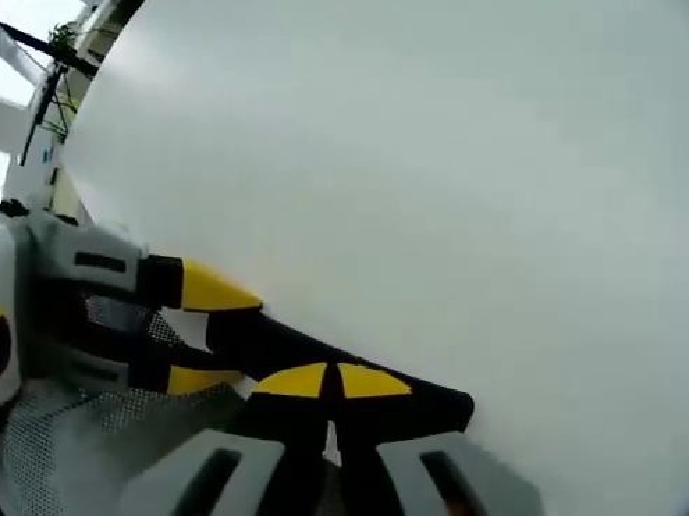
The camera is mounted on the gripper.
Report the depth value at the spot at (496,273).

Approx. 13.0 cm.

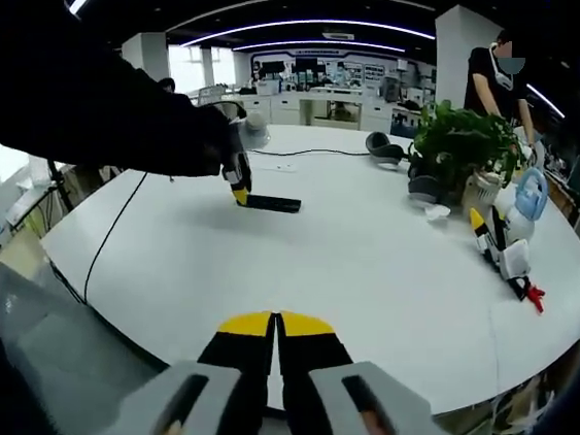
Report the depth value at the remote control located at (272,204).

Approx. 49.2 cm.

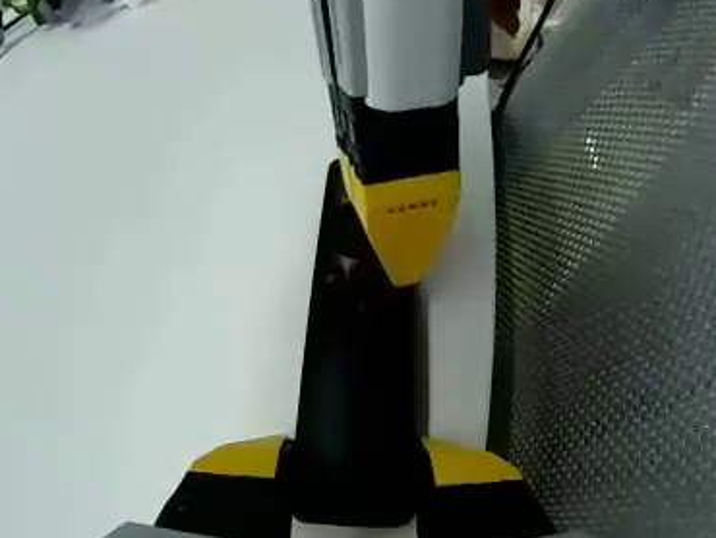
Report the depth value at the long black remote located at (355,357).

Approx. 13.5 cm.

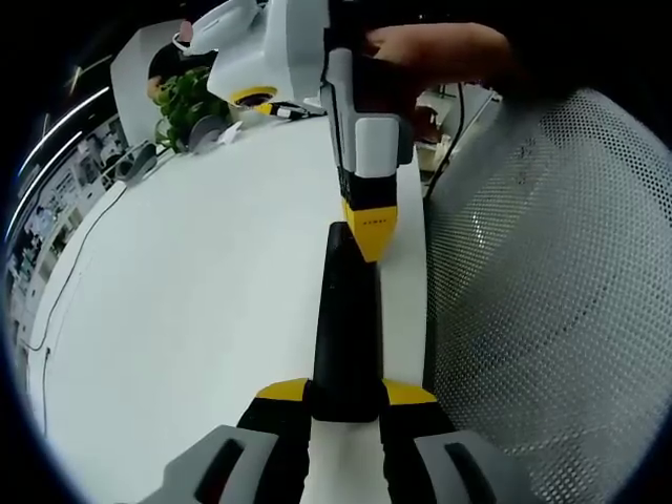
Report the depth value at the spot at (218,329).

Approx. 14.4 cm.

